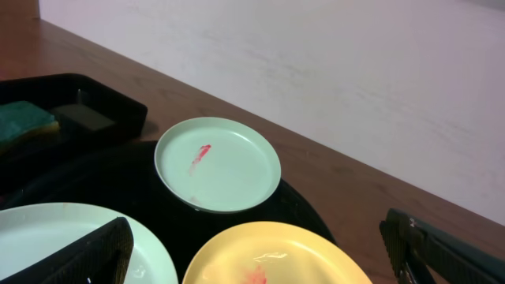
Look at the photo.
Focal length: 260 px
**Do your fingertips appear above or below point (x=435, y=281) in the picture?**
The fingertips appear above point (x=435, y=281) in the picture.

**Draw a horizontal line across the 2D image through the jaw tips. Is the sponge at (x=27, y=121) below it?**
No.

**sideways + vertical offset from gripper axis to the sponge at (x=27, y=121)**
The gripper should go 296mm to the left and 45mm down.

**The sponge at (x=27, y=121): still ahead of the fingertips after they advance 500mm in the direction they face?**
no

